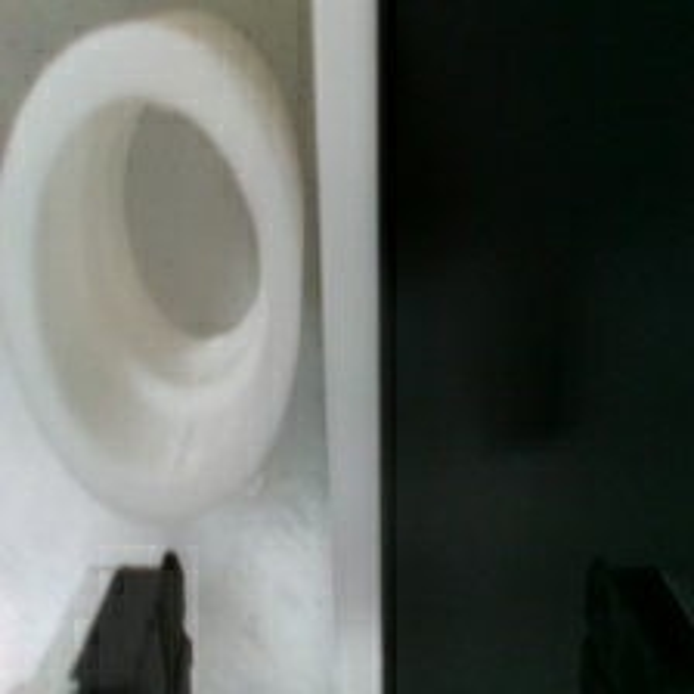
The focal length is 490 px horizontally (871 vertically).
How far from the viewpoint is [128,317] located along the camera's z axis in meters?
0.069

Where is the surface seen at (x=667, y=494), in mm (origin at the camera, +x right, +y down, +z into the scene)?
(67, 18, 104)

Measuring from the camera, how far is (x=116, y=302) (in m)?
0.068

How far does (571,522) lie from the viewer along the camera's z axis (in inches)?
4.07

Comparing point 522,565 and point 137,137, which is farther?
point 522,565

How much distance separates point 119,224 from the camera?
7.1 cm

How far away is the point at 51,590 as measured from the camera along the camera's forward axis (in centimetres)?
9.3

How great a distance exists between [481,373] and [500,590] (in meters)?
0.030

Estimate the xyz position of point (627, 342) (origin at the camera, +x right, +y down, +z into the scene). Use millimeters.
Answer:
(53, 0, 95)

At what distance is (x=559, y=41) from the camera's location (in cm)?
8.2

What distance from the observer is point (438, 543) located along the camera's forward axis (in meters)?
0.101

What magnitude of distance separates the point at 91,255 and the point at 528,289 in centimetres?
7.2

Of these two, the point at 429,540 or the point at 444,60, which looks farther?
the point at 429,540

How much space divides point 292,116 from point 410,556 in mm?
55

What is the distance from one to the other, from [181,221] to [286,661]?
54 mm

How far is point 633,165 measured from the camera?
8.7 centimetres

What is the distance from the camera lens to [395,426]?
0.095 m

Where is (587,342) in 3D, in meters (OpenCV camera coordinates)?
(0.045, 0.000, 0.094)

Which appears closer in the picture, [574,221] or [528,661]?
[574,221]

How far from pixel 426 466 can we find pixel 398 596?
0.059ft

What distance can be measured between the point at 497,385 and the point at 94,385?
6.9cm
